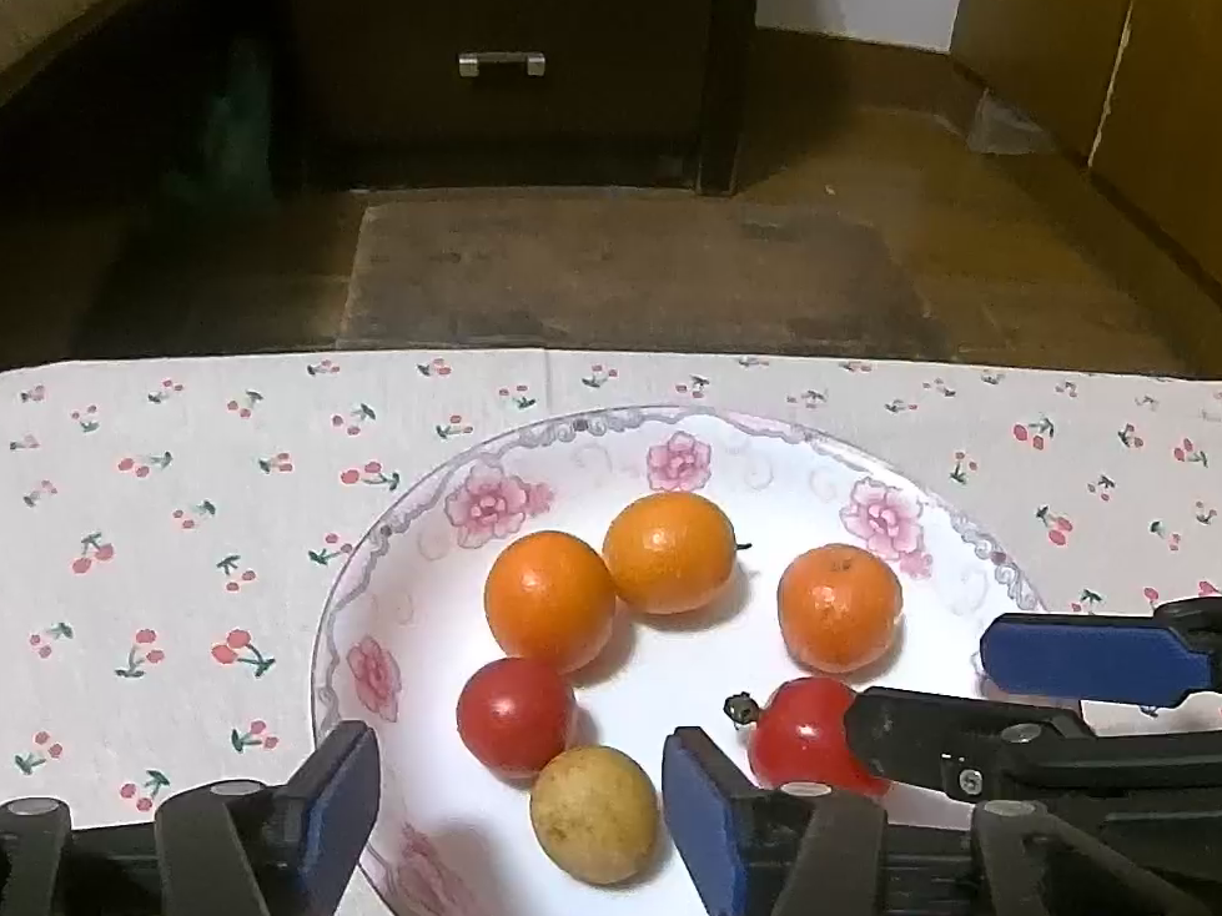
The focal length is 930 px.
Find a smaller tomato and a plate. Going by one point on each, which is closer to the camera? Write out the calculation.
Smaller tomato: pixel (518, 716), depth ≈ 20.1 cm
Plate: pixel (381, 554), depth ≈ 23.0 cm
Compare the depths: 20.1 < 23.0
Answer: smaller tomato
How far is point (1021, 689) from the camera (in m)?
0.18
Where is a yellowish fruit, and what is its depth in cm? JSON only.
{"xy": [596, 813], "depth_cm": 18.5}
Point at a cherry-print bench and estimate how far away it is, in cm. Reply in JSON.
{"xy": [56, 567], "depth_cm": 26.4}
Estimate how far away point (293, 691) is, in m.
0.24
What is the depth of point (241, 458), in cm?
30.2
